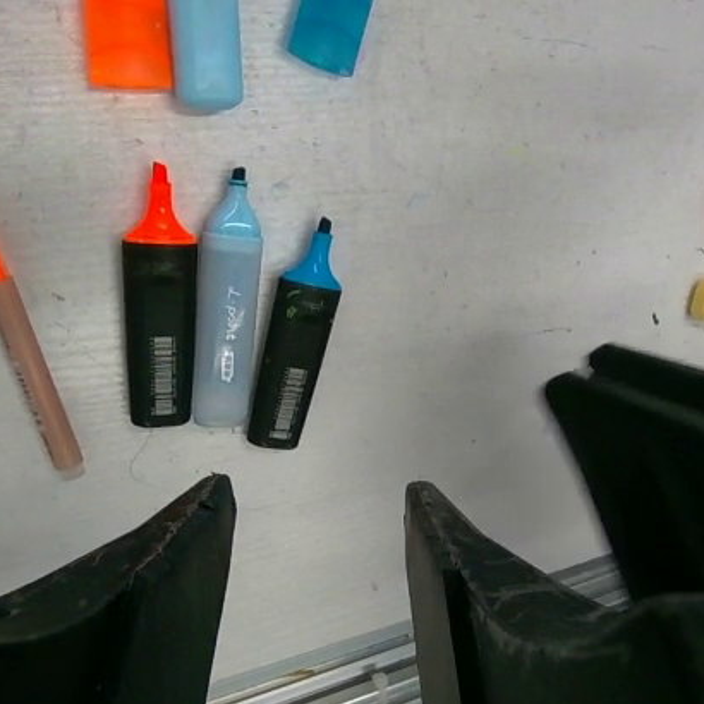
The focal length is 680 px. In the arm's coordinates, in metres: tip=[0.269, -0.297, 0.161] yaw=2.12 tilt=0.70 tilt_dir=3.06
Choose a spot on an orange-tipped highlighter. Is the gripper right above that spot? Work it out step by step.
Orange-tipped highlighter: at (158, 318)
Going straight down, the gripper lands at: (180, 359)
Gap right in the image ≈ -0.008 m
Gap up in the image ≈ 0.016 m
Image right, in the arm's axes = (cos(yaw), sin(yaw)) = (cos(2.12), sin(2.12)) = (-0.522, 0.853)
Image up, in the arm's axes = (-sin(yaw), cos(yaw)) = (-0.853, -0.522)
Move = gap right · image right + gap up · image up = -0.008 · (-0.522, 0.853) + 0.016 · (-0.853, -0.522) = (-0.009, -0.015) m
New position = tip + move = (0.269, -0.297) + (-0.009, -0.015) = (0.260, -0.312) m
Length of the move = √((-0.009)² + (-0.015)²) = 0.017 m
Lined up (within 0.02 m)? 0.017 < 0.02, so yes
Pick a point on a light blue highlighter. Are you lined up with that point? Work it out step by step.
Light blue highlighter: at (227, 309)
Going straight down, the gripper lands at: (180, 359)
Gap right in the image ≈ 0.019 m
Gap up in the image ≈ 0.018 m
Image right, in the arm's axes = (cos(yaw), sin(yaw)) = (cos(2.12), sin(2.12)) = (-0.522, 0.853)
Image up, in the arm's axes = (-sin(yaw), cos(yaw)) = (-0.853, -0.522)
Move = gap right · image right + gap up · image up = 0.019 · (-0.522, 0.853) + 0.018 · (-0.853, -0.522) = (-0.025, 0.007) m
New position = tip + move = (0.269, -0.297) + (-0.025, 0.007) = (0.244, -0.290) m
Length of the move = √((-0.025)² + 0.007²) = 0.026 m
Lined up (within 0.02 m)? 0.026 ≥ 0.02, so no
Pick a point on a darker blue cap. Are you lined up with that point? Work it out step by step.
Darker blue cap: at (328, 31)
Going straight down, the gripper lands at: (180, 359)
Gap right in the image ≈ 0.064 m
Gap up in the image ≈ 0.118 m
Image right, in the arm's axes = (cos(yaw), sin(yaw)) = (cos(2.12), sin(2.12)) = (-0.522, 0.853)
Image up, in the arm's axes = (-sin(yaw), cos(yaw)) = (-0.853, -0.522)
Move = gap right · image right + gap up · image up = 0.064 · (-0.522, 0.853) + 0.118 · (-0.853, -0.522) = (-0.134, -0.007) m
New position = tip + move = (0.269, -0.297) + (-0.134, -0.007) = (0.135, -0.304) m
Length of the move = √((-0.134)² + (-0.007)²) = 0.134 m
Lined up (within 0.02 m)? 0.134 ≥ 0.02, so no
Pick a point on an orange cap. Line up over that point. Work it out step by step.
Orange cap: at (127, 43)
Going straight down, the gripper lands at: (180, 359)
Gap right in the image ≈ -0.010 m
Gap up in the image ≈ 0.109 m
Image right, in the arm's axes = (cos(yaw), sin(yaw)) = (cos(2.12), sin(2.12)) = (-0.522, 0.853)
Image up, in the arm's axes = (-sin(yaw), cos(yaw)) = (-0.853, -0.522)
Move = gap right · image right + gap up · image up = -0.010 · (-0.522, 0.853) + 0.109 · (-0.853, -0.522) = (-0.088, -0.065) m
New position = tip + move = (0.269, -0.297) + (-0.088, -0.065) = (0.181, -0.362) m
Length of the move = √((-0.088)² + (-0.065)²) = 0.109 m
Already lined up (within 0.02 m)? 0.109 ≥ 0.02, so no
